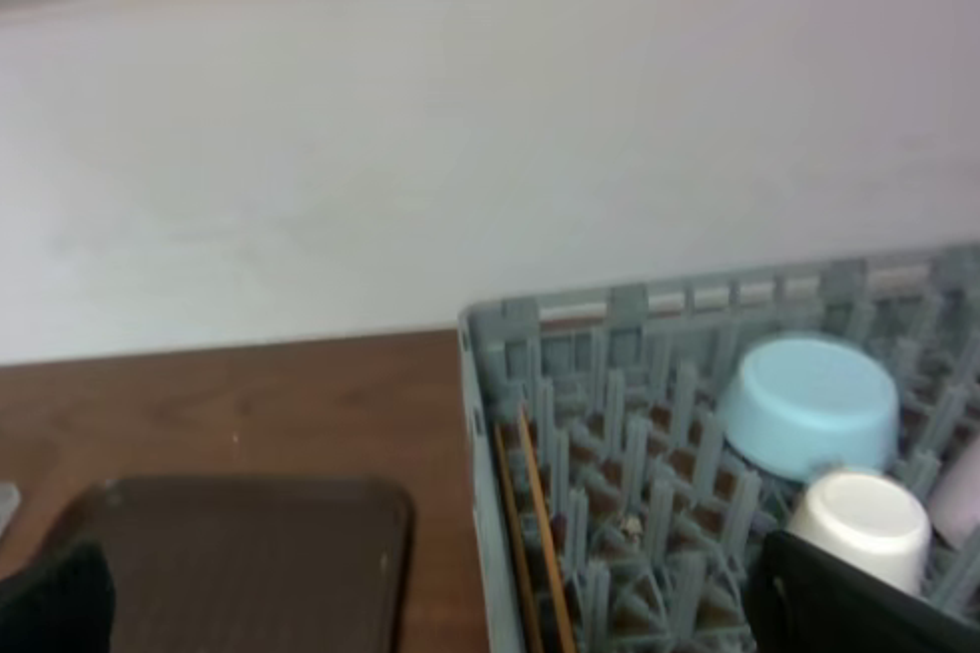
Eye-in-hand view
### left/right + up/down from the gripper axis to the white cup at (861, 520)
23.2cm to the right, then 14.8cm down

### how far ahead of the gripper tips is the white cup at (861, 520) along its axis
~20.3cm

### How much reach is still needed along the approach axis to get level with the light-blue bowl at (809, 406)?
~30.3cm

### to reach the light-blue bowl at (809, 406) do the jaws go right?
yes

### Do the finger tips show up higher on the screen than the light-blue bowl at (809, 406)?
no

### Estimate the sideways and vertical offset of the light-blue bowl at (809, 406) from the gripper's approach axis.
25.5cm to the right, then 13.5cm down

